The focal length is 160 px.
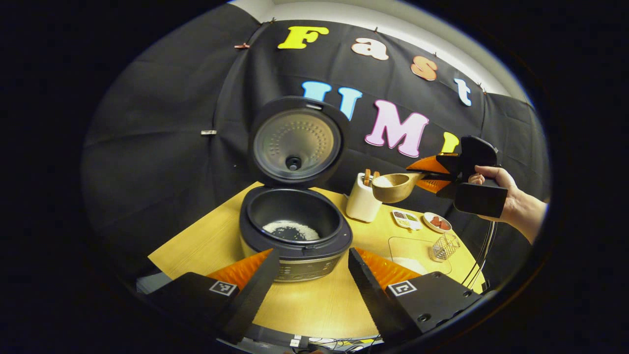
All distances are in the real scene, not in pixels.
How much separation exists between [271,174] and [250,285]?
34.3 cm

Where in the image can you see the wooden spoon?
(391, 187)

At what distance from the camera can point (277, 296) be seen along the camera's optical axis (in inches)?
9.36

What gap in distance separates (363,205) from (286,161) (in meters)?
0.373

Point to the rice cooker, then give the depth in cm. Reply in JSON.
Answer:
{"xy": [295, 231], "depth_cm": 40.8}

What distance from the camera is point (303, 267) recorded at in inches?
9.06

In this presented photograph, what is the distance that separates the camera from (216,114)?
0.727 meters

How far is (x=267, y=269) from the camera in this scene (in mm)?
105

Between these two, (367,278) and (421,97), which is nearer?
(367,278)

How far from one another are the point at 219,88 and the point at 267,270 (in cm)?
103.5

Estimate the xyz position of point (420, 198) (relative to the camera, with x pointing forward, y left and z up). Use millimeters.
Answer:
(851, -697, -139)

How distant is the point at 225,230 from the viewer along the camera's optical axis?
0.383 metres

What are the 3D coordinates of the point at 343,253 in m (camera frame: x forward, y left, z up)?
(0.265, -0.056, -0.160)

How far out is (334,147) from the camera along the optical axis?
382 mm

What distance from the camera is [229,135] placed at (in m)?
0.798

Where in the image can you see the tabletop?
(314, 307)

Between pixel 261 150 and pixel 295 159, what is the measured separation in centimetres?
8.8

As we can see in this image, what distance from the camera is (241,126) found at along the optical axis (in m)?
0.794

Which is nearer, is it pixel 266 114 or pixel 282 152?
pixel 266 114

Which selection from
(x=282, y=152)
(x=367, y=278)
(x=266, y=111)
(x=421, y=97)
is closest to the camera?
(x=367, y=278)
